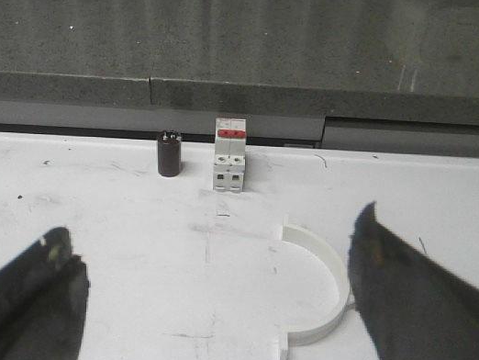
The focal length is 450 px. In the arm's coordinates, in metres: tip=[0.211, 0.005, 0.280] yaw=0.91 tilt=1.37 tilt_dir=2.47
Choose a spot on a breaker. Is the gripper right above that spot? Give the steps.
Breaker: at (228, 173)
Going straight down, the gripper lands: below the image
Offset right in the image ≈ 0.024 m
Offset up in the image ≈ 0.333 m
Image right, in the arm's axes = (cos(yaw), sin(yaw)) = (cos(0.91), sin(0.91)) = (0.614, 0.790)
Image up, in the arm's axes = (-sin(yaw), cos(yaw)) = (-0.790, 0.614)
Move = offset right * image right + offset up * image up = 0.024 * (0.614, 0.790) + 0.333 * (-0.790, 0.614) = (-0.248, 0.223) m
New position = tip + move = (0.211, 0.005) + (-0.248, 0.223) = (-0.037, 0.228) m
Length of the move = sqrt((-0.248)^2 + 0.223^2) = 0.334 m
Lined up (within 0.02 m)? 0.334 >= 0.02, so no
